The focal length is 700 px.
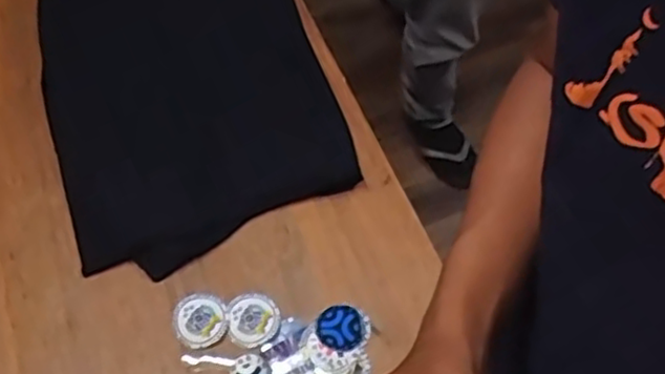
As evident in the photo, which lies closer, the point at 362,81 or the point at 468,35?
the point at 468,35

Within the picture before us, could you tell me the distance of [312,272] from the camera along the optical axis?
804mm

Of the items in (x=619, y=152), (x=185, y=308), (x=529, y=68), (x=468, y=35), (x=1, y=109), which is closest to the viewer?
(x=619, y=152)

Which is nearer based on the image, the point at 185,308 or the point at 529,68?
the point at 529,68

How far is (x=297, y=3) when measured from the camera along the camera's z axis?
39.94 inches

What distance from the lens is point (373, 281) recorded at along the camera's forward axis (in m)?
0.79

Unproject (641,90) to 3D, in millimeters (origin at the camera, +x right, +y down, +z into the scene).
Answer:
(146, -45, 333)

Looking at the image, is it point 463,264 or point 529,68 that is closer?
point 463,264

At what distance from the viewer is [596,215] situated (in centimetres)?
38.8

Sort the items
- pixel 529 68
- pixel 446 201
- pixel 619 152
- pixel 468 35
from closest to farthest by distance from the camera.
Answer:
pixel 619 152
pixel 529 68
pixel 468 35
pixel 446 201

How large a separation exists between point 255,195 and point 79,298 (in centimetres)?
29.2

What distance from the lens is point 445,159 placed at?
1753 millimetres

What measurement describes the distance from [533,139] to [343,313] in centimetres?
37.5

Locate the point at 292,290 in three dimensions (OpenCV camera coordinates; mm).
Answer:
(-45, 116, 792)

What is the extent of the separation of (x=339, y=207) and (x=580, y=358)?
0.44m

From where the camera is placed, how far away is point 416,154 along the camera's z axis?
178.5cm

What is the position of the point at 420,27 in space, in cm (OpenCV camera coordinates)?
(17.7, -32.1, 142.1)

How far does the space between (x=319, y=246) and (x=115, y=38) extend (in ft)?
1.41

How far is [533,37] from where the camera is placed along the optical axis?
1899 millimetres

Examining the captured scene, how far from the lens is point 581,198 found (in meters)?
0.40

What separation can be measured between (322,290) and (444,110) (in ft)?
3.24

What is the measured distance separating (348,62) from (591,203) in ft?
5.07

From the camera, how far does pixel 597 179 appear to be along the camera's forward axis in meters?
0.38
